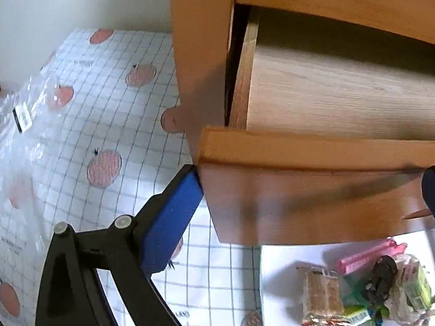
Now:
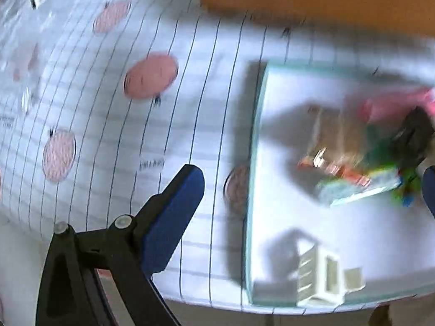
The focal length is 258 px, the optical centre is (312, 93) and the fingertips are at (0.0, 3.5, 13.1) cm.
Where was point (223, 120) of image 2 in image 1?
[230, 283]
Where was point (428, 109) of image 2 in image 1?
[391, 253]
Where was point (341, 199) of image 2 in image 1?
out of view
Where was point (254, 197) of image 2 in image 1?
out of view
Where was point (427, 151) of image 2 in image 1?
[391, 291]
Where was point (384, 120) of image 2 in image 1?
[357, 271]
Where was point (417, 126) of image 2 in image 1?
[383, 274]
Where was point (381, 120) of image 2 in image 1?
[355, 272]
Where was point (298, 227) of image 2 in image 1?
out of view
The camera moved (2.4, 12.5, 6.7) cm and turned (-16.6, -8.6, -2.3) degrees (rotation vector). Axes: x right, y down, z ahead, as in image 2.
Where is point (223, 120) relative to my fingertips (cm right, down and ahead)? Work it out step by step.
Match in image 1: (230, 283)
Lens distortion: too large to triangulate
Estimated depth ≈ 25.4 cm
Right of the camera ≈ -9.3 cm
Down from the camera ≈ 2.8 cm
From the fingertips = (right, down, depth) − fingertips = (-9.3, 2.8, 25.4) − (0.0, 3.5, 13.1) = (-9.3, -0.7, 12.3) cm
If I closed now, would that point be between the fingertips? no
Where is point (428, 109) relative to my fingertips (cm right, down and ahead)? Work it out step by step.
Match in image 1: (391, 253)
Lens distortion: too large to triangulate
Estimated depth ≈ 27.0 cm
Right of the camera ≈ 13.1 cm
Down from the camera ≈ 1.8 cm
From the fingertips = (right, down, depth) − fingertips = (13.1, 1.8, 27.0) − (0.0, 3.5, 13.1) = (13.1, -1.7, 13.9) cm
If I closed now, would that point be between the fingertips? no
